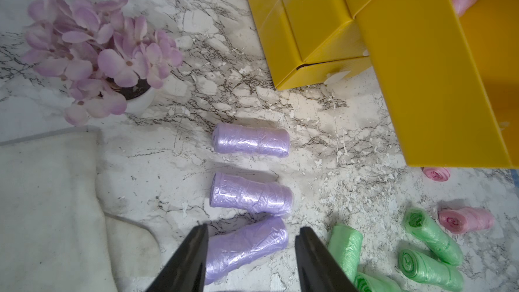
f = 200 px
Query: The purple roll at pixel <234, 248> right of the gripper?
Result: no
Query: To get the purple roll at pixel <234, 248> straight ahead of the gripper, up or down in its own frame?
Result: Move the gripper down.
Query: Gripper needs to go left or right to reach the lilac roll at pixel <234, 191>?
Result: That's left.
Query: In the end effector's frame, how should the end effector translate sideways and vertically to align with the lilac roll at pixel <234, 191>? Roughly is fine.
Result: Shift 0.02 meters to the left and 0.08 meters down.
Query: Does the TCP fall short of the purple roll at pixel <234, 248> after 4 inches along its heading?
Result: no
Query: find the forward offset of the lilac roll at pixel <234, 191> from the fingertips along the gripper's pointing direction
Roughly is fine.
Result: Still 0.10 meters.
